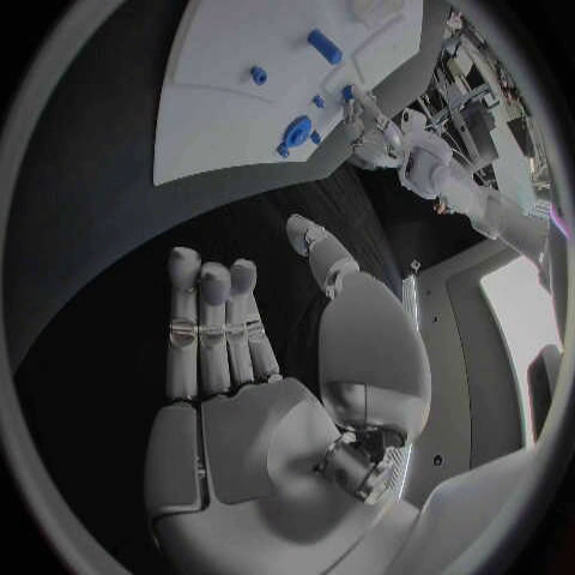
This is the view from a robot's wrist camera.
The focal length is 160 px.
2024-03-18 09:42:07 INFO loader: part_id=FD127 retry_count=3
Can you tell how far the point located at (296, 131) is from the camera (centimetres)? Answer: The depth is 24.3 cm.
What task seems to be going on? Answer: A robot handling small blue parts on a table
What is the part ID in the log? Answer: The part ID in the log is FD127.
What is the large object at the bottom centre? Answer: It is a grey and white robotic hand with jointed fingers.
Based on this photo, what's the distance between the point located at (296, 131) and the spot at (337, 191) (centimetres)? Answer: About 161.1 cm, straight-line.
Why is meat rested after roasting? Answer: To help it keep its juices
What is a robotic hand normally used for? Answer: Grasping and handling objects
